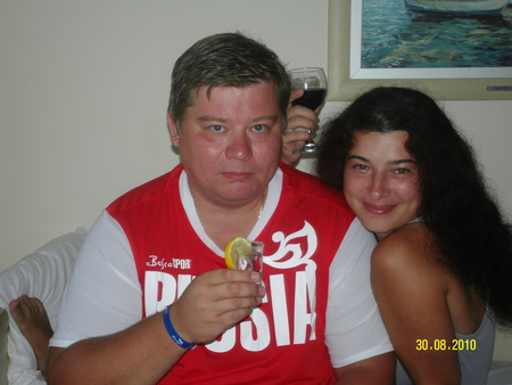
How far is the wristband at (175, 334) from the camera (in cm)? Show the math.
Edges: (164, 309), (189, 349)
Physical size ≈ 6.9 cm
Size in pixels = √((189 - 164)² + (349 - 309)²) = 47 px
Focal length ≈ 1180 px
Distance from the camera = focal length × physical size / size in pixels = 1180 × 6.9 / 47 = 173.2 cm
